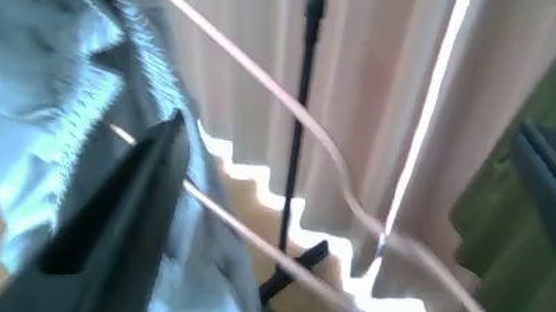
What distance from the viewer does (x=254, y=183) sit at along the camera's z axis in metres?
1.429

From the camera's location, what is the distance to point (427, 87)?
2.576 feet

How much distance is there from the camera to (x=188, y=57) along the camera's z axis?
52.57 inches

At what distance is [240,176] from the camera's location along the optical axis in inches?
56.85

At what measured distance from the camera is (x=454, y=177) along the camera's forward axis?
841mm

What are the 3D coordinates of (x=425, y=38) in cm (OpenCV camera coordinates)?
(24.6, -19.5, 72.8)

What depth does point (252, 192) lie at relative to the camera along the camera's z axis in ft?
4.604

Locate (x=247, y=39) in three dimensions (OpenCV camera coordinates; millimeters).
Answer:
(-69, -274, 1075)

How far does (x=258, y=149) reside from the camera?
4.479 feet

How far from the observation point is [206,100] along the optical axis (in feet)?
4.655

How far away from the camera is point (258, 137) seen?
1322mm
